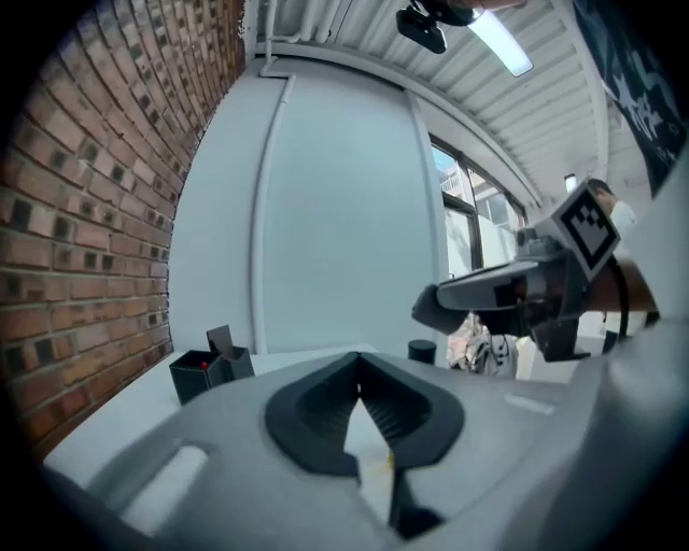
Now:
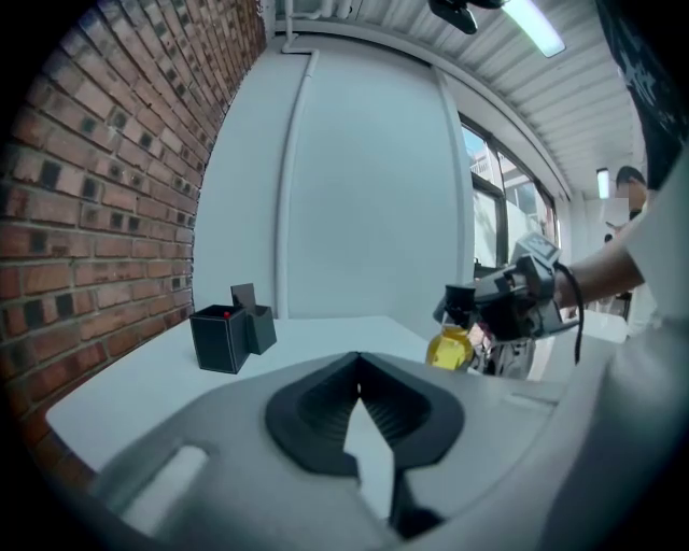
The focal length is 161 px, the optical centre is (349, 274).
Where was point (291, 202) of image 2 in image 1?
[264, 234]
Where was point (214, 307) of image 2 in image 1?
[192, 353]
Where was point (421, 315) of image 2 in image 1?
[401, 336]
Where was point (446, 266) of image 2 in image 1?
[420, 283]
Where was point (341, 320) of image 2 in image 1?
[321, 350]
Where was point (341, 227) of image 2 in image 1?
[316, 257]
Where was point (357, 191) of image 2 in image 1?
[330, 219]
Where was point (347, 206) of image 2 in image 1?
[320, 235]
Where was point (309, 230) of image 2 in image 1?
[283, 262]
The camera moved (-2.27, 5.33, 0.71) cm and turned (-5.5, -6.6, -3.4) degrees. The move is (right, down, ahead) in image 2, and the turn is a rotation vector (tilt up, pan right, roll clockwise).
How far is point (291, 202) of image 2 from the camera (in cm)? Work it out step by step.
In image 1: (264, 234)
Lens distortion: too large to triangulate
Depth by eye ≈ 58.0 cm
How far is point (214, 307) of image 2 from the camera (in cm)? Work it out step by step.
In image 1: (192, 353)
Lens distortion: too large to triangulate
Depth by eye ≈ 29.3 cm
